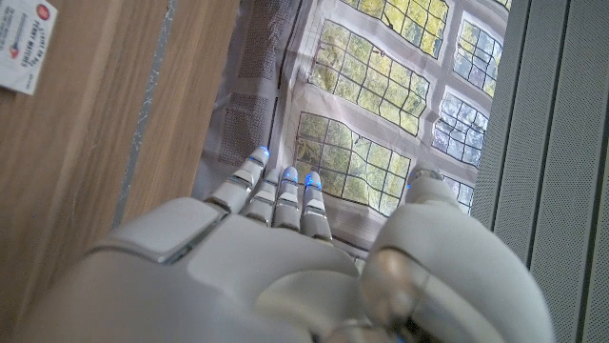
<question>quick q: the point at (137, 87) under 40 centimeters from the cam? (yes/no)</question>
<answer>Yes.</answer>
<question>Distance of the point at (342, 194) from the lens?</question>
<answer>Approx. 51.6 centimeters.</answer>
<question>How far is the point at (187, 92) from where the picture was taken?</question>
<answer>Approx. 37.4 centimeters.</answer>
